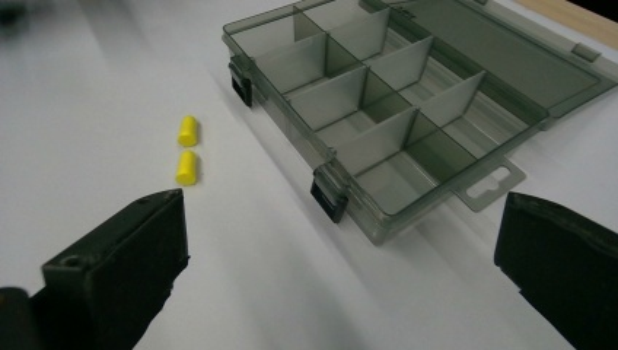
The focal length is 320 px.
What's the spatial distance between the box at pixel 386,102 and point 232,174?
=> 11.6 cm.
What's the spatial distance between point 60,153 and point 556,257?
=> 28.7 cm.
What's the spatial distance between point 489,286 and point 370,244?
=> 6.6 cm.
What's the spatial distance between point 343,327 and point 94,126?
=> 23.4 cm.
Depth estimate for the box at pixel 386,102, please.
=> 21.5 cm.
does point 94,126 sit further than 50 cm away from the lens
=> Nope.
